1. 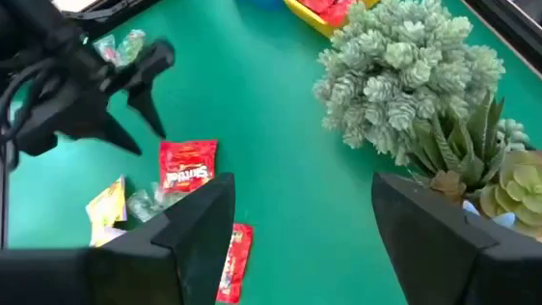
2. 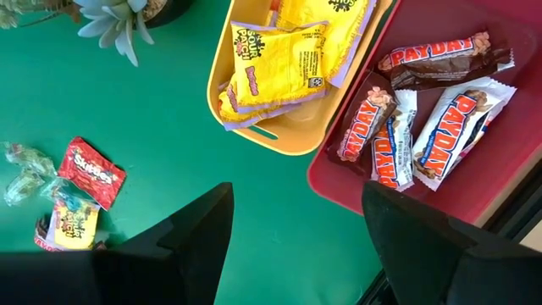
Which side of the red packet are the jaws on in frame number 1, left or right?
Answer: right
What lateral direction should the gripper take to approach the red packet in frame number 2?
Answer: left
